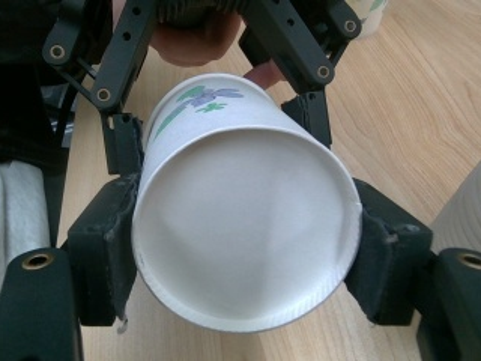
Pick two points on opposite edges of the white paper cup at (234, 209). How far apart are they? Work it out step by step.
True size ≈ 5.0 cm
Edge pixels: (157, 295), (304, 133)
Apparent size = √((304 − 157)² + (295 − 133)²) = 219 px
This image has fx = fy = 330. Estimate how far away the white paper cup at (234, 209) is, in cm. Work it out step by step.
Distance from the camera = focal length × true size / apparent size = 330 × 5.0 / 219 = 7.5 cm
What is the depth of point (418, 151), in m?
0.240
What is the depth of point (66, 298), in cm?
5.7
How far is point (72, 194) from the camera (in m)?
0.280
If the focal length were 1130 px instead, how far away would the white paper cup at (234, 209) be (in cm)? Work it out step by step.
Distance from the camera = focal length × true size / apparent size = 1130 × 5.0 / 219 = 25.8 cm
